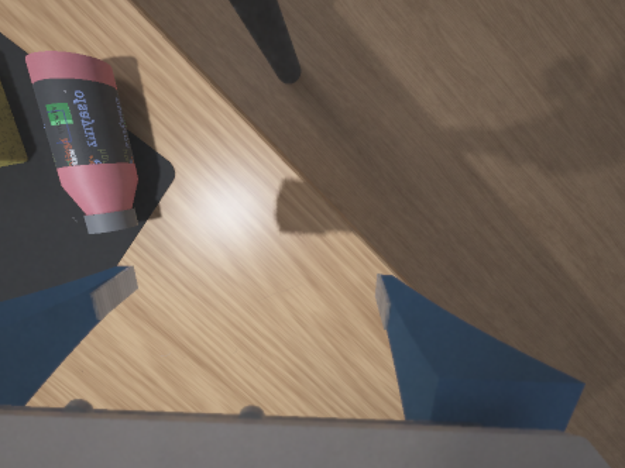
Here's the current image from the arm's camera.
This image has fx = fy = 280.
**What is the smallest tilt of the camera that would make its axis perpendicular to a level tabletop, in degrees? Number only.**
14

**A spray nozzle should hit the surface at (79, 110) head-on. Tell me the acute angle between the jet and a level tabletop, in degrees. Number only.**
55

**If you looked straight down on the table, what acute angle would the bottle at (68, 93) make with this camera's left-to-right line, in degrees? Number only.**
83

